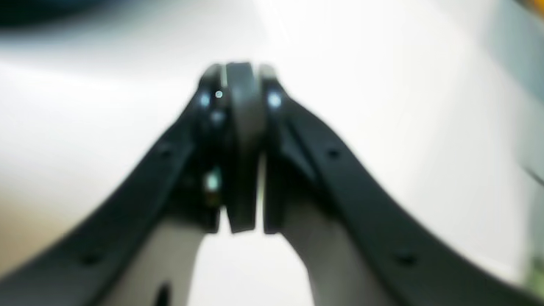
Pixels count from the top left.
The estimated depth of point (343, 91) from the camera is thirty-seven centimetres.
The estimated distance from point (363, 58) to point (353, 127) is eight centimetres.
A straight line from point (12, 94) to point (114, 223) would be twenty-two centimetres long.
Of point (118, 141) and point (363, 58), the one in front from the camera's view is point (118, 141).
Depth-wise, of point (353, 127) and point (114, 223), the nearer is point (114, 223).
